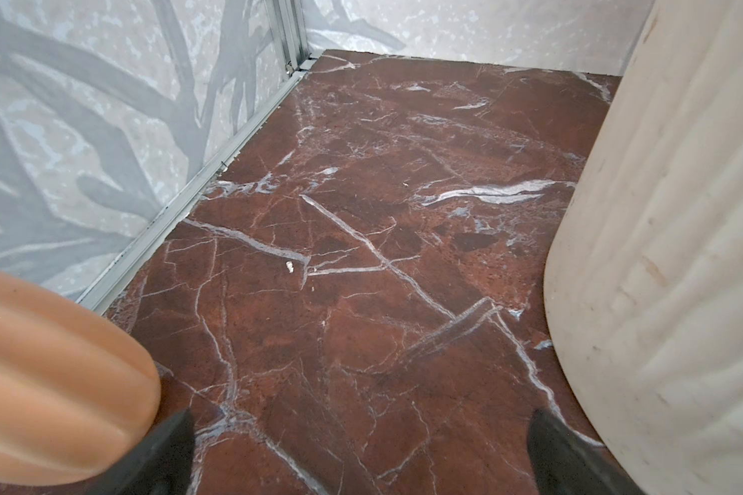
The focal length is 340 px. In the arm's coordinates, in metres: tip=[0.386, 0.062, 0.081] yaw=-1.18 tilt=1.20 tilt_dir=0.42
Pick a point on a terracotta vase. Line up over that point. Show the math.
Terracotta vase: at (12, 381)
Spot straight below the gripper: (369, 480)
Offset right in the picture ≈ -0.105 m
Offset up in the picture ≈ 0.015 m
Picture right, in the arm's axes = (cos(yaw), sin(yaw)) = (cos(-1.18), sin(-1.18)) = (0.381, -0.925)
Picture up, in the arm's axes = (-sin(yaw), cos(yaw)) = (0.925, 0.381)
Move = offset right × picture right + offset up × picture up = -0.105 × (0.381, -0.925) + 0.015 × (0.925, 0.381) = (-0.026, 0.103) m
New position = tip + move = (0.386, 0.062) + (-0.026, 0.103) = (0.360, 0.165) m
Distance to move = √((-0.026)² + 0.103²) = 0.106 m
Lined up before moving (within 0.02 m)? 0.106 ≥ 0.02, so no
